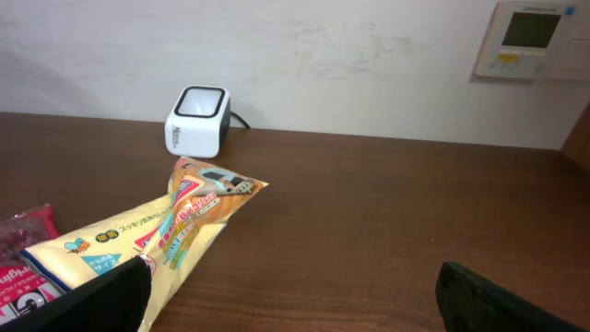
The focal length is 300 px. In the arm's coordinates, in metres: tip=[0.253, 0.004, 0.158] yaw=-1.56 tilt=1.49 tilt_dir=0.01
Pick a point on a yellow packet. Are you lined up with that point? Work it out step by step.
Yellow packet: at (167, 231)
Going straight down, the gripper lands: below the picture
Gap right in the picture: about -0.113 m
Gap up in the picture: about 0.151 m
Picture right, in the arm's axes = (cos(yaw), sin(yaw)) = (cos(-1.56), sin(-1.56)) = (0.011, -1.000)
Picture up, in the arm's axes = (-sin(yaw), cos(yaw)) = (1.000, 0.011)
Move = gap right * picture right + gap up * picture up = -0.113 * (0.011, -1.000) + 0.151 * (1.000, 0.011) = (0.150, 0.115) m
Target = tip + move = (0.253, 0.004) + (0.150, 0.115) = (0.403, 0.119) m
Length of the move = sqrt(0.150^2 + 0.115^2) = 0.189 m
Lined up (within 0.02 m)? 0.189 >= 0.02, so no
